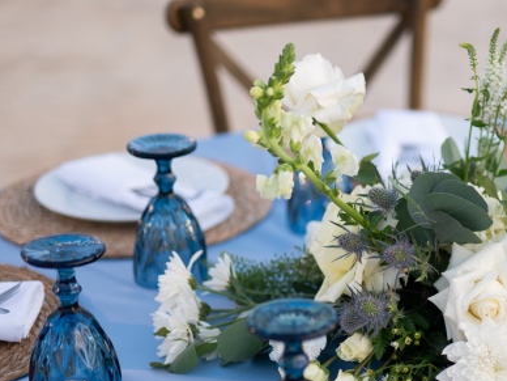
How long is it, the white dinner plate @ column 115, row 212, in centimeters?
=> My estimate is 22 centimeters.
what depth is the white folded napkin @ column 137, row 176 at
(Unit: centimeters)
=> Close to 195 centimeters.
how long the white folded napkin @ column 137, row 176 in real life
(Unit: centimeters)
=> Looks like 21 centimeters.
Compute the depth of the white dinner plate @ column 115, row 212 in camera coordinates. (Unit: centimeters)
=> Maybe 188 centimeters.
